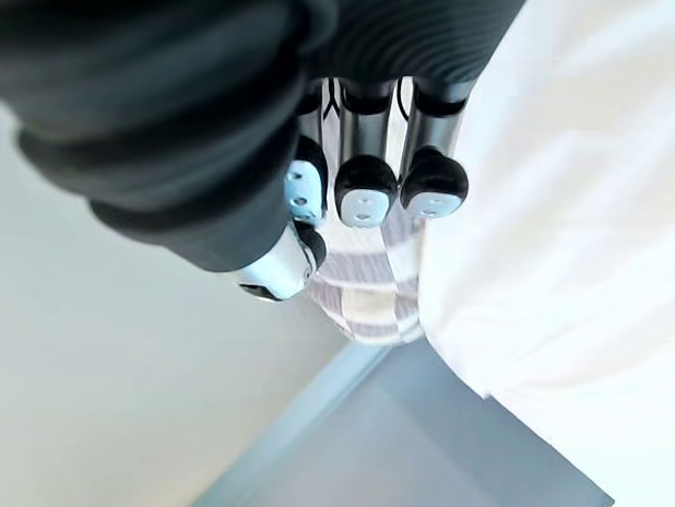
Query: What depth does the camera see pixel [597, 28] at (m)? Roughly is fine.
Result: 0.23 m
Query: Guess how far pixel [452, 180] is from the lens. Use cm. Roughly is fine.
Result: 11 cm
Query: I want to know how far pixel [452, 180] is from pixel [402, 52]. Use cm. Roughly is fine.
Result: 5 cm
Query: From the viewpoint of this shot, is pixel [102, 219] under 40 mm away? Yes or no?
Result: no
